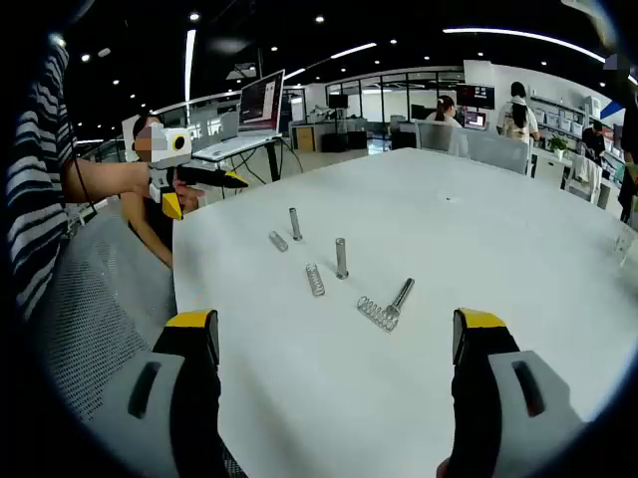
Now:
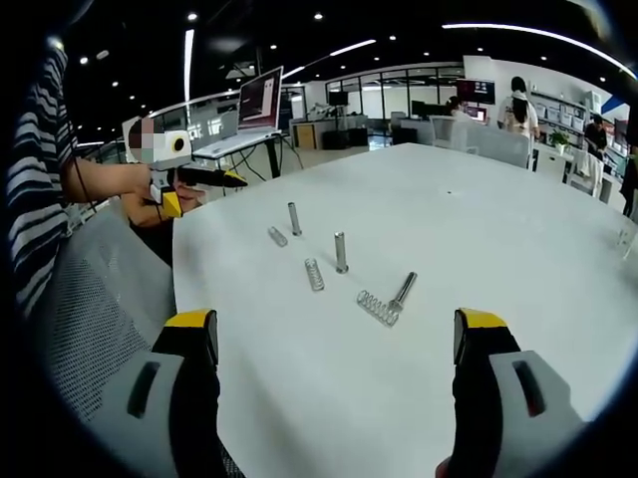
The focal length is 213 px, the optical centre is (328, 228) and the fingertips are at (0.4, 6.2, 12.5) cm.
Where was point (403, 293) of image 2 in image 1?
[401, 299]
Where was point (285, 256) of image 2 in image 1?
[286, 261]
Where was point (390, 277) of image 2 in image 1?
[388, 282]
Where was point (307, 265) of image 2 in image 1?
[308, 270]
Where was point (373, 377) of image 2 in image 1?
[372, 381]
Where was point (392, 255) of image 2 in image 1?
[390, 261]
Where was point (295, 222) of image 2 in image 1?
[296, 227]
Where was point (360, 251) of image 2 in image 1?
[360, 255]
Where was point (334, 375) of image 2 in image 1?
[334, 379]
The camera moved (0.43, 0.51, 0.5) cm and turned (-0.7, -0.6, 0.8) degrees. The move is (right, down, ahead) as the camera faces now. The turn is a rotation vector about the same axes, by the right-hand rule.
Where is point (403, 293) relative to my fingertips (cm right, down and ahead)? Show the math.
Same point in image 1: (401, 299)
Lens distortion: small
Without the rotation = (401, 299) rotated by (0.7, 0.6, -0.8) degrees = (404, 295)
Parallax in y = 295 - 293 = 2 px, too small to triangulate
Estimated depth: about 22.9 cm
Right of the camera: about 8.8 cm
Down from the camera: about 7.6 cm
Offset = (right, down, depth) - fingertips = (8.8, 7.6, 22.9) - (0.4, 6.2, 12.5) = (8.4, 1.4, 10.4) cm
Is that point where the fingertips would close? no
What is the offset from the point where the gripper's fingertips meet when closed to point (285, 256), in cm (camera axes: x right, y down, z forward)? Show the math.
Same point in image 1: (286, 261)
Lens distortion: small
Without the rotation = (286, 261) rotated by (0.7, 0.6, -0.8) degrees = (289, 259)
Parallax in x = 289 - 285 = 4 px, too small to triangulate
Estimated depth: about 32.9 cm
Right of the camera = (x - centre x) * depth / focal length = (285 - 328) * 32.9 / 213 = -6.6 cm
Down from the camera = (y - centre y) * depth / focal length = (256 - 228) * 32.9 / 213 = 4.3 cm
Offset = (right, down, depth) - fingertips = (-6.6, 4.3, 32.9) - (0.4, 6.2, 12.5) = (-7.0, -1.9, 20.4) cm
Is that point where the fingertips would close? no
